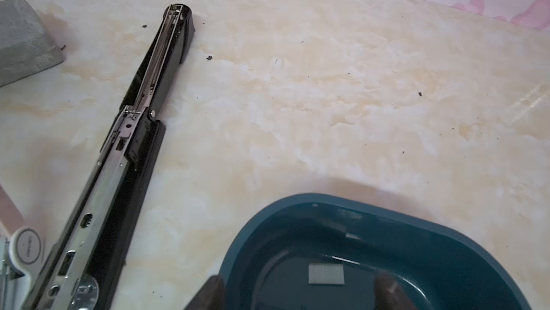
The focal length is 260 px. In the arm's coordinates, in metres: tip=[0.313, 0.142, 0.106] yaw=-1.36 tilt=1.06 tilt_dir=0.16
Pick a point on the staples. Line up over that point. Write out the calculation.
Staples: pixel (325, 273)
Going straight down, the gripper lands at: (280, 305)
Gap right in the image: about 0.033 m
Gap up in the image: about 0.019 m
Image right, in the arm's axes = (cos(yaw), sin(yaw)) = (cos(-1.36), sin(-1.36)) = (0.209, -0.978)
Image up, in the arm's axes = (-sin(yaw), cos(yaw)) = (0.978, 0.209)
Move = gap right * image right + gap up * image up = 0.033 * (0.209, -0.978) + 0.019 * (0.978, 0.209) = (0.025, -0.028) m
Target = tip + move = (0.313, 0.142) + (0.025, -0.028) = (0.338, 0.114) m
Distance to move = sqrt(0.025^2 + (-0.028)^2) = 0.038 m
Lined up already (within 0.02 m)? 0.038 >= 0.02, so no
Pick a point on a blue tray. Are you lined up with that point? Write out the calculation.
Blue tray: pixel (430, 228)
Going straight down, the gripper lands at: (280, 305)
Gap right in the image: about 0.083 m
Gap up in the image: about 0.032 m
Image right, in the arm's axes = (cos(yaw), sin(yaw)) = (cos(-1.36), sin(-1.36)) = (0.209, -0.978)
Image up, in the arm's axes = (-sin(yaw), cos(yaw)) = (0.978, 0.209)
Move = gap right * image right + gap up * image up = 0.083 * (0.209, -0.978) + 0.032 * (0.978, 0.209) = (0.049, -0.074) m
Target = tip + move = (0.313, 0.142) + (0.049, -0.074) = (0.362, 0.068) m
Distance to move = sqrt(0.049^2 + (-0.074)^2) = 0.089 m
Lined up (within 0.02 m)? 0.089 >= 0.02, so no
